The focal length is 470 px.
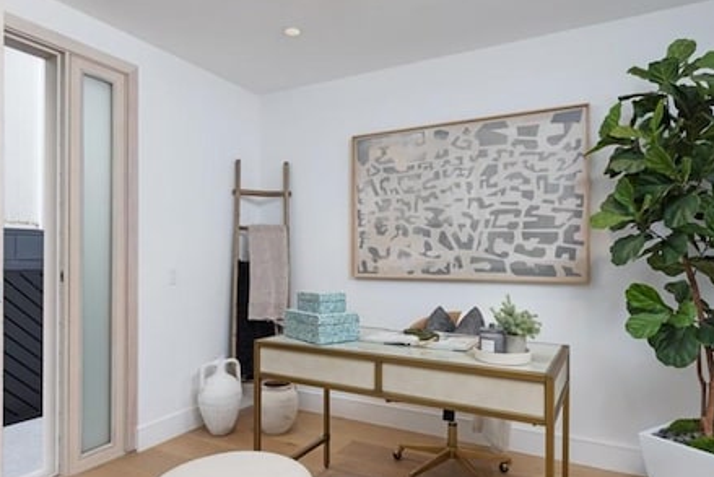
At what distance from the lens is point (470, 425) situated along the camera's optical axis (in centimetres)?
302

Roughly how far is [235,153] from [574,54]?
7.95 feet

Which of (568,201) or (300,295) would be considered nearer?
(300,295)

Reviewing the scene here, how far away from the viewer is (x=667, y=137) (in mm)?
2153

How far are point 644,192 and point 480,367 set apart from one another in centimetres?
116

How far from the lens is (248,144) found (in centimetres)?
382

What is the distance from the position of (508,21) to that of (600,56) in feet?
1.86

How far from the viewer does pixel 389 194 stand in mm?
3355

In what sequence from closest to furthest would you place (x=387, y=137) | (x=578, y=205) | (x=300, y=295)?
(x=300, y=295), (x=578, y=205), (x=387, y=137)

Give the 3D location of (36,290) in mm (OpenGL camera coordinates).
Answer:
(-2491, -409, -3560)

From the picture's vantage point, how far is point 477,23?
2787mm

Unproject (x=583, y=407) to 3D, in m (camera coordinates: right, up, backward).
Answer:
(1.33, -1.00, -2.74)

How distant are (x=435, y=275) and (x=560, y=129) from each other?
46.1 inches

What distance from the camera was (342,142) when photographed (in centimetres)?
358

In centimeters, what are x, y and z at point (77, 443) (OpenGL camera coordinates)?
(-156, -114, -252)

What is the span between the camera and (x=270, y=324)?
3.56 m

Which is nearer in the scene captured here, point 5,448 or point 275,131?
point 5,448

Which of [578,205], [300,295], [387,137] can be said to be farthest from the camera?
[387,137]

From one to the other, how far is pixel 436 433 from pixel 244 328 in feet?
5.22

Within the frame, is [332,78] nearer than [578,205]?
No

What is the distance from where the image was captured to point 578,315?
2777mm

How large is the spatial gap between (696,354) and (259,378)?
1893 millimetres

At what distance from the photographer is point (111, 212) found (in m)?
2.80
